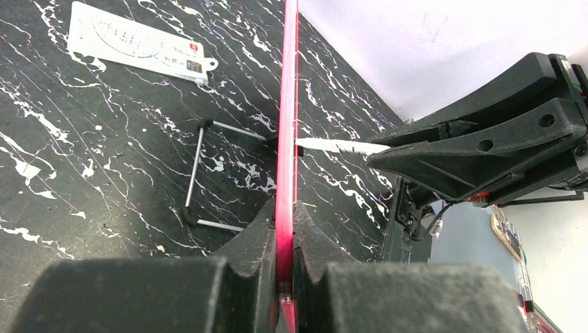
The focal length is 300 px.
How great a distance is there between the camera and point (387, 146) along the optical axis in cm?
23.5

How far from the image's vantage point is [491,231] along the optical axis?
0.873m

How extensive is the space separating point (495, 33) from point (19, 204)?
2.870 feet

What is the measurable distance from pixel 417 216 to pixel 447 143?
47.7cm

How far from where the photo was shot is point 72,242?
0.914ft

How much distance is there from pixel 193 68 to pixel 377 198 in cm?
41.3

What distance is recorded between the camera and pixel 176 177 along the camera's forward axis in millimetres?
369

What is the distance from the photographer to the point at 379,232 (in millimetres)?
558

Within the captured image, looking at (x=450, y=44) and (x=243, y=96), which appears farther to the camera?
(x=450, y=44)

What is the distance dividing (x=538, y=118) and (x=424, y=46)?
652 millimetres

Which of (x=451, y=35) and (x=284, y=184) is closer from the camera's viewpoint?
(x=284, y=184)

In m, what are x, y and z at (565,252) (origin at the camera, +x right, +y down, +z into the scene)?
(0.880, 0.265, 0.939)

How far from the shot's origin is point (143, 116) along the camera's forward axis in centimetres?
37.7

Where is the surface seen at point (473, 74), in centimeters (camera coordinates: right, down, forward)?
(45.7, -23.4, 72.9)

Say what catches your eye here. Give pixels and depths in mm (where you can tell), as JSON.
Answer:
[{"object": "white printed card", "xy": [134, 41], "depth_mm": 416}, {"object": "thin wire stand", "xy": [195, 166]}]

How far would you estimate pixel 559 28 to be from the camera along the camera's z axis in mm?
616

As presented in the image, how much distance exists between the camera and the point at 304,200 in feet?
1.561

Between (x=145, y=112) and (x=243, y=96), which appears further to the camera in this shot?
(x=243, y=96)
